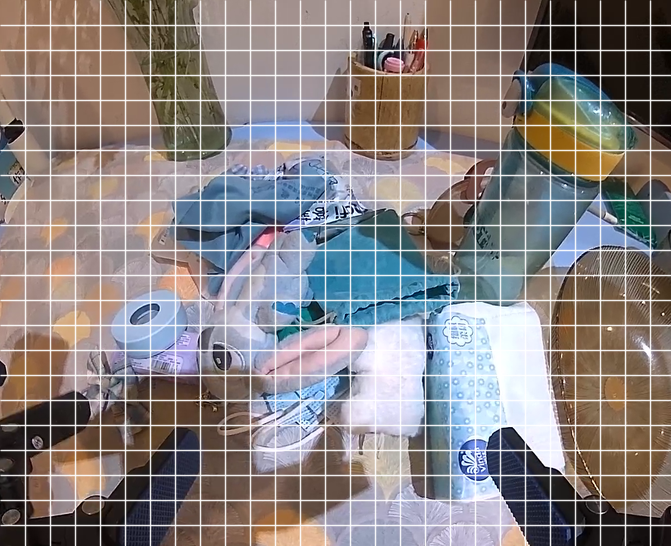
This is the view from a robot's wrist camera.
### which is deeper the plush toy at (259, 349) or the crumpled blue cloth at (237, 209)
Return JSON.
{"answer": "crumpled blue cloth"}

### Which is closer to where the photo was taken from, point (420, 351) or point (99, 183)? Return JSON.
{"answer": "point (420, 351)"}

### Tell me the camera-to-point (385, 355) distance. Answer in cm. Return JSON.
{"answer_cm": 21.4}

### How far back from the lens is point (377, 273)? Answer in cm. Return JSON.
{"answer_cm": 26.3}

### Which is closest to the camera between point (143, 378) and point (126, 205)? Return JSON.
{"answer": "point (143, 378)"}

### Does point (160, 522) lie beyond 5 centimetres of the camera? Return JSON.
{"answer": true}

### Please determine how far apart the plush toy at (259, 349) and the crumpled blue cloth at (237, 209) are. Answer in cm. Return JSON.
{"answer_cm": 11.6}

